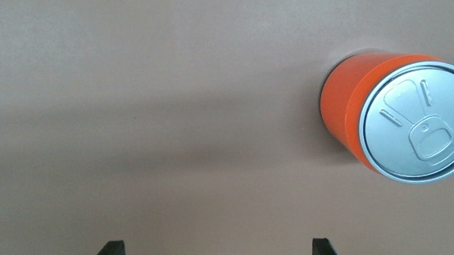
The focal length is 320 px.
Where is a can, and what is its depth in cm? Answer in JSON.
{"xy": [408, 114], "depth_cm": 40.4}
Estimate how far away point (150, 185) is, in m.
0.660
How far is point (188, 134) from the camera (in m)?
0.630
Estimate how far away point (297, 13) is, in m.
0.570
